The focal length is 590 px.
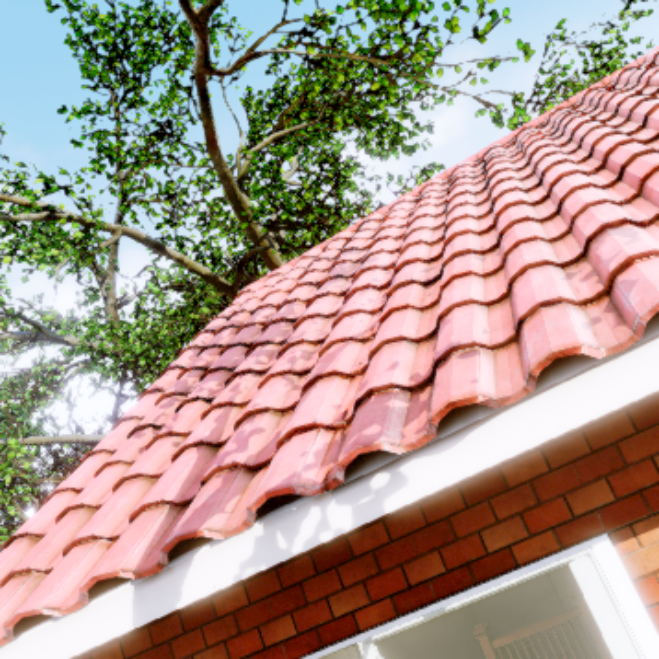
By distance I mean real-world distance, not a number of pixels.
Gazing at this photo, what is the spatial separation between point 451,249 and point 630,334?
2.32 metres

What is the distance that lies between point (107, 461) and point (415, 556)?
2.90m

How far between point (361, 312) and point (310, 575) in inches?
74.9

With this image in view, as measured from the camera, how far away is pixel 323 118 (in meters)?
14.1

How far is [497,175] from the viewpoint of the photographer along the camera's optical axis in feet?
18.7

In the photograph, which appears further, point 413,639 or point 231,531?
point 413,639

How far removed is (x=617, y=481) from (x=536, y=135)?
4.72 m

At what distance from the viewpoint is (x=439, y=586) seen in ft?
11.0

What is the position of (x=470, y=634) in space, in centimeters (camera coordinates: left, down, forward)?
(-215, 442, 907)

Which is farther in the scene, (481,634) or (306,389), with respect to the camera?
(481,634)

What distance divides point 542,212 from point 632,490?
7.22 ft

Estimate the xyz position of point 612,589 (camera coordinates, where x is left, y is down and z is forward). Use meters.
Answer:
(-1.42, 1.29, 2.92)

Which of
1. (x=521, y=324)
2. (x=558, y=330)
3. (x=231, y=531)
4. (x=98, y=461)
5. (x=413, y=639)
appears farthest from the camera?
(x=413, y=639)

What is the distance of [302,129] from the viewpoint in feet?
48.9

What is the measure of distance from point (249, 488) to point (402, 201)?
5534 mm

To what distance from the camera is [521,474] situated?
315cm

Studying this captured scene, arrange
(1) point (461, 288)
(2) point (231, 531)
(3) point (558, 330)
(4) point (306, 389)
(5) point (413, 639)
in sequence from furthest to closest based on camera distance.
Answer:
(5) point (413, 639) > (4) point (306, 389) > (1) point (461, 288) > (2) point (231, 531) > (3) point (558, 330)

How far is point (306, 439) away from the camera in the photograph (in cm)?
334

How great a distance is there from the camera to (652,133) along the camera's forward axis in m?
4.20

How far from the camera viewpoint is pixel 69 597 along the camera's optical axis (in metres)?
3.73

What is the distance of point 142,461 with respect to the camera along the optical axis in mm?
4748

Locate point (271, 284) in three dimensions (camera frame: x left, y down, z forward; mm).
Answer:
(760, -681, 8594)
